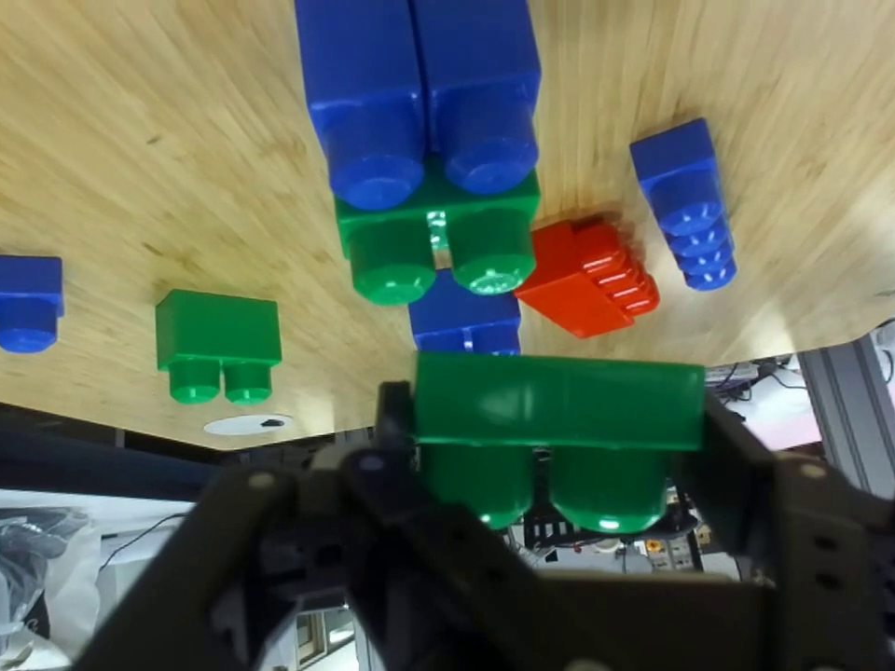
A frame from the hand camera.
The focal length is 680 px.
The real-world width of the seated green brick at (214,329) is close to 66 millimeters.
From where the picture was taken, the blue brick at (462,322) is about 390 millimeters away.
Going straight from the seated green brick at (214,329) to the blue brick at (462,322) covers 137 millimeters.
